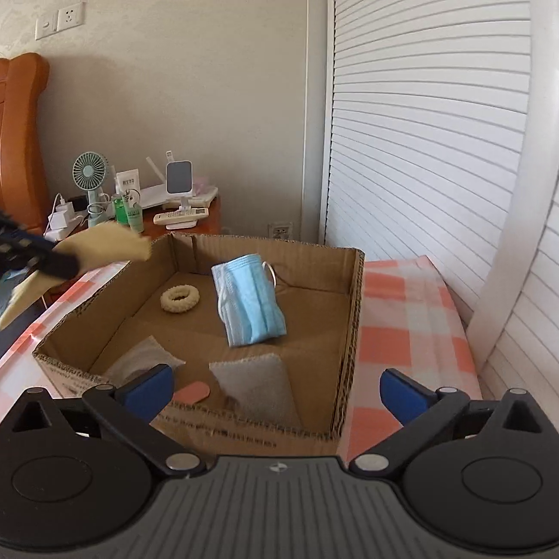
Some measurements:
point-to-point distance the small fan at 89,171–the cardboard box at 318,280 (inches) ... 26.7
the blue face mask width across (inches) ... 2.2
the blue face mask len (inches) ... 3.3
